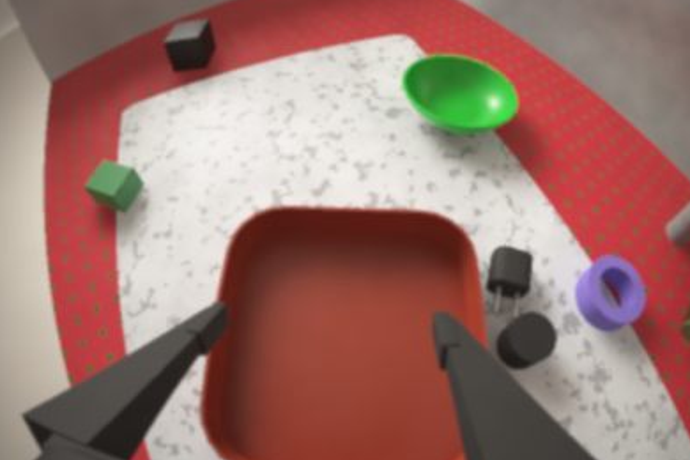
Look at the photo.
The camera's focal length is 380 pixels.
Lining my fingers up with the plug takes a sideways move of 3.9 inches to the right.
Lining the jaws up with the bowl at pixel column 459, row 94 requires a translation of 3.6 inches to the right and 4.2 inches up.
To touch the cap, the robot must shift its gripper 4.0 inches to the right, 1.6 inches down and 1.9 inches forward.
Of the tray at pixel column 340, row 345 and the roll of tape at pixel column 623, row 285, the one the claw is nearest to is the tray.
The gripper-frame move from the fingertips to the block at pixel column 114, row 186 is 7.2 inches to the left, 1.5 inches up and 4.2 inches forward.
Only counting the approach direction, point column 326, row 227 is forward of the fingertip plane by 4.4 inches.
